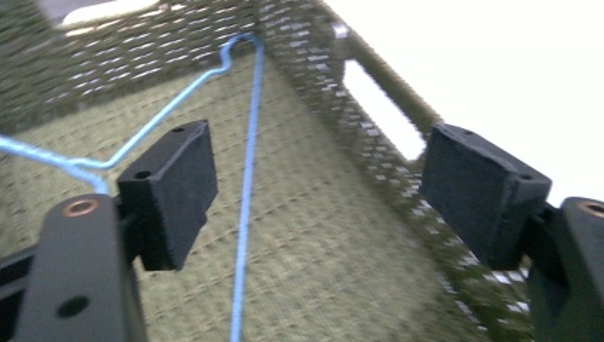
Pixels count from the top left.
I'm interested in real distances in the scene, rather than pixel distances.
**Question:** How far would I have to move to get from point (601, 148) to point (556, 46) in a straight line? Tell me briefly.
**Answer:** Somewhere around 16.4 cm.

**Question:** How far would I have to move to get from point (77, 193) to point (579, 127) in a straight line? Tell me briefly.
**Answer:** Somewhere around 49.0 cm.

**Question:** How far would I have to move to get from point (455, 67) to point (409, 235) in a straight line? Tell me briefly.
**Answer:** Somewhere around 22.8 cm.

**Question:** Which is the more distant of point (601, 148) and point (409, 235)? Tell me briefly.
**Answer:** Point (601, 148) is further away.

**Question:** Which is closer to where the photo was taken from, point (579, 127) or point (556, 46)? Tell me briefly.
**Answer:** Point (579, 127) is closer to the camera.

